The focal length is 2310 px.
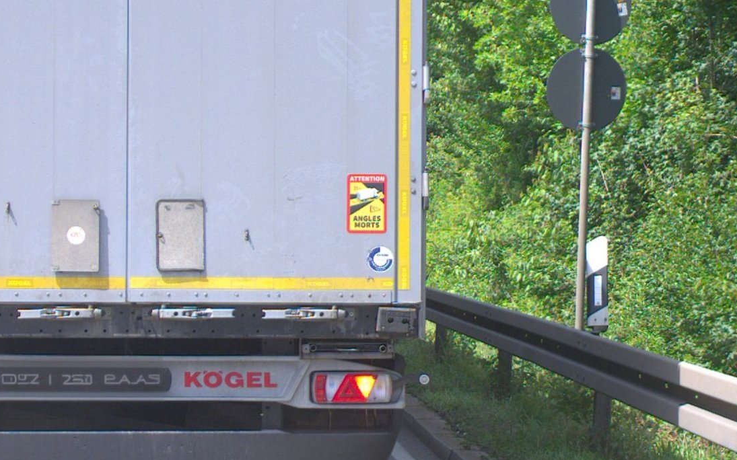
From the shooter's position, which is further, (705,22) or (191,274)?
(705,22)

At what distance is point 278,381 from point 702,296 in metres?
8.17

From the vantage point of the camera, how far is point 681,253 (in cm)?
2046

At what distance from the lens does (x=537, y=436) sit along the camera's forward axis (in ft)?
45.1

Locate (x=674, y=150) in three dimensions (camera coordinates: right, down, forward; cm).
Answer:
(310, -80, 2362)

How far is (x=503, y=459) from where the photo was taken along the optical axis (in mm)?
13392

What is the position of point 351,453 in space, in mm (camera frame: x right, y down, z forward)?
(-73, 952, 9882)

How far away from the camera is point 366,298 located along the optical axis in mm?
9734

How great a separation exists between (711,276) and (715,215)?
21.2 inches

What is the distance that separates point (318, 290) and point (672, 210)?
45.3 feet

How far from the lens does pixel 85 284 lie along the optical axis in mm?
9715

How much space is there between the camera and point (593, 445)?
1373cm

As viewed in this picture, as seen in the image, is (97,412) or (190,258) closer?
(190,258)

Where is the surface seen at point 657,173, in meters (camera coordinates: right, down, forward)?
(2.98, -0.58, 23.95)

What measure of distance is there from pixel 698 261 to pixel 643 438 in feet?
24.0

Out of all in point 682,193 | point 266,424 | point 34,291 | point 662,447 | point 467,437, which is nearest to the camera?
point 34,291

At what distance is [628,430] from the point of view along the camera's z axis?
13.2 metres

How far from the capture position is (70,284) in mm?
9727

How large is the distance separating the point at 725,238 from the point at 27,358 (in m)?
9.86

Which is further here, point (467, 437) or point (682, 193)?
point (682, 193)

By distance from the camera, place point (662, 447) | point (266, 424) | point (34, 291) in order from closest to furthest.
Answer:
point (34, 291), point (266, 424), point (662, 447)

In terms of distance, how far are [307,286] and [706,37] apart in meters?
14.3

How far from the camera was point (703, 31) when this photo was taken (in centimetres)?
2379
